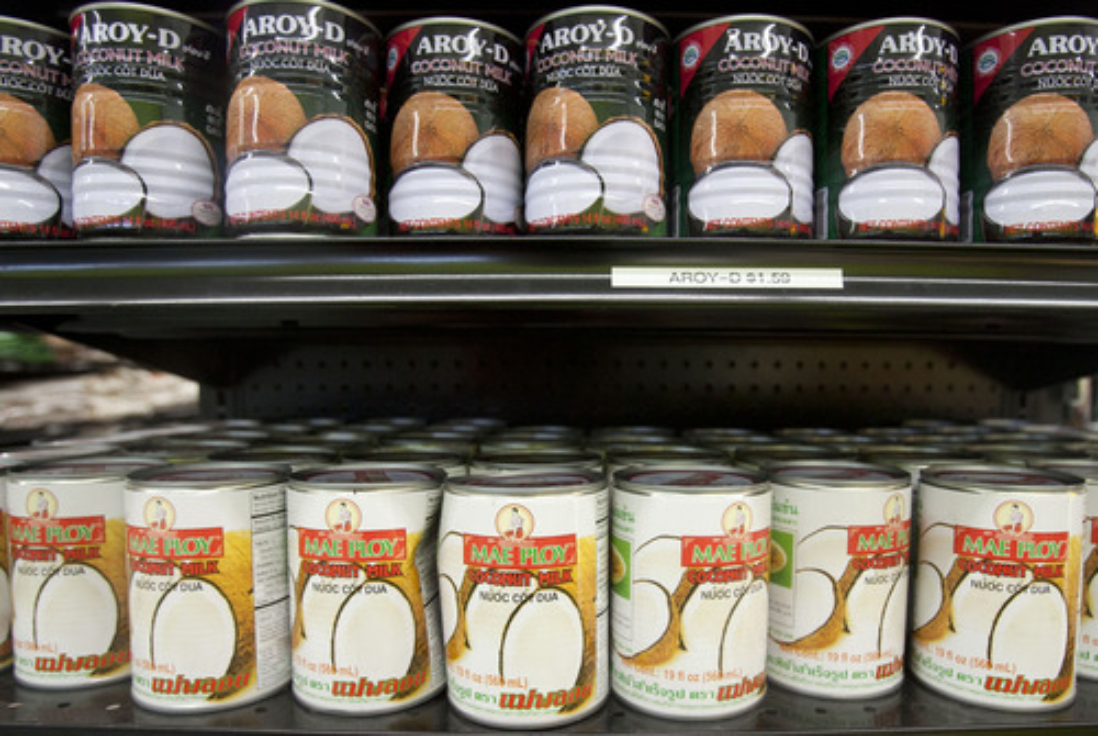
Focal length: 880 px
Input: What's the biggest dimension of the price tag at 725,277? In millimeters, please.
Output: Approximately 111 mm
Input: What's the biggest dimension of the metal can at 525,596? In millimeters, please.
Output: Approximately 120 mm
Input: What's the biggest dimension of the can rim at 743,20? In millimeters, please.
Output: Approximately 71 mm
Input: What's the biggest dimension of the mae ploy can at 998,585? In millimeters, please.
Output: Approximately 121 mm
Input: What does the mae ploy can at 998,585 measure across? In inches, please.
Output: Approximately 3.2 in
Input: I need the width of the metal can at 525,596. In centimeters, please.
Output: Approximately 8.0 cm
